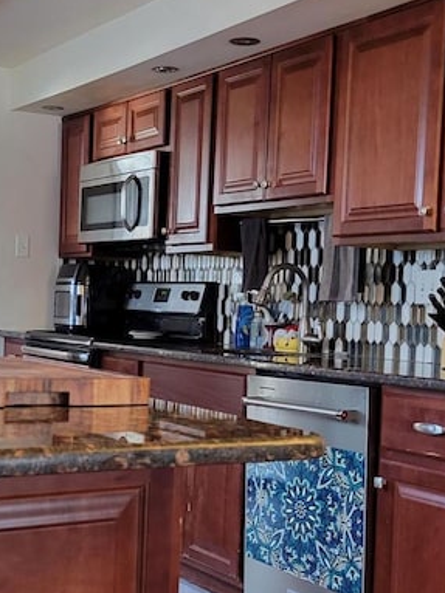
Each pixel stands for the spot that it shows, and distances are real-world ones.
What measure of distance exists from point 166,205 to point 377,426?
1854mm

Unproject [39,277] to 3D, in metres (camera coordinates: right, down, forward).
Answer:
(-0.98, -0.10, 5.04)

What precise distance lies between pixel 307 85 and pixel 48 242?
2.10 m

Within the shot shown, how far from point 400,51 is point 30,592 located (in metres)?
2.34

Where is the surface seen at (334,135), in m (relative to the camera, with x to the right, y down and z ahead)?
(0.37, -0.54, 3.30)

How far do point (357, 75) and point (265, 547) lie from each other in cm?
157

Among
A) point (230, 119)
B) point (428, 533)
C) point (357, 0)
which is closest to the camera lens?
point (428, 533)

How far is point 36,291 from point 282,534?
2489 mm

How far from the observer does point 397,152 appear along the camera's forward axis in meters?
3.03

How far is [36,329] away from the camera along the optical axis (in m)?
4.97

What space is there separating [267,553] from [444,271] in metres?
1.12

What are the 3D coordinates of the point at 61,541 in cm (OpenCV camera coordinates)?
(-21, 32, 119)

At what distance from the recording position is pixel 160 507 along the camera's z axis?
1280 mm

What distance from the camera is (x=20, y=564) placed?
1.16 meters

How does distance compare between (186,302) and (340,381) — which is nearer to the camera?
(340,381)

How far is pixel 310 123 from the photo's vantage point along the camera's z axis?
339cm

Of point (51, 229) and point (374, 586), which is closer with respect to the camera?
point (374, 586)

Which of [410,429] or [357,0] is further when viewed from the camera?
[357,0]

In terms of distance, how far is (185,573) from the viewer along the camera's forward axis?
140 inches

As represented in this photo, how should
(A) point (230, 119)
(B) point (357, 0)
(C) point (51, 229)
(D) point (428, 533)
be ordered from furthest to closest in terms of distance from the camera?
1. (C) point (51, 229)
2. (A) point (230, 119)
3. (B) point (357, 0)
4. (D) point (428, 533)

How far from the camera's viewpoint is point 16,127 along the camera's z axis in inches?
196

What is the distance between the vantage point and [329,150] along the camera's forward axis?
331 cm

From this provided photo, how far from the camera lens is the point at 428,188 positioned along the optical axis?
291 cm
